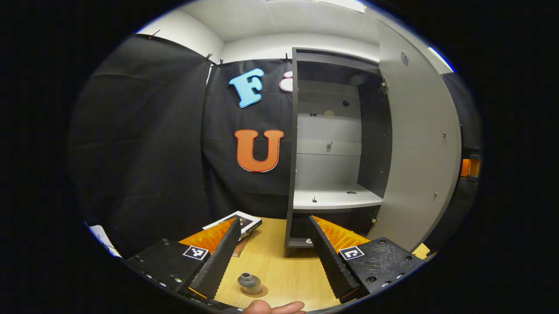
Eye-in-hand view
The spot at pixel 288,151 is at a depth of 33.9 inches.
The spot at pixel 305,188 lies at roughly 23.2 inches from the camera.
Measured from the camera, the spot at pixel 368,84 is 18.8 inches away.
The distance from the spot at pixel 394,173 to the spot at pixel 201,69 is 51.6 inches.
